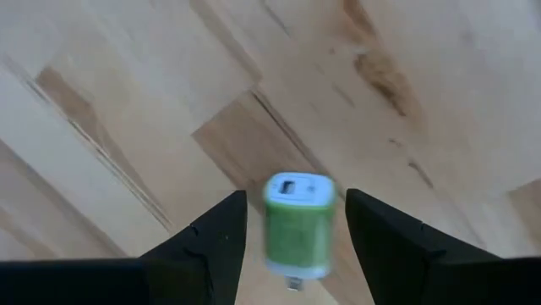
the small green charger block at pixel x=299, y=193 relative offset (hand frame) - 0.1 centimeters to the left / 0.4 centimeters up / 0.4 centimeters back
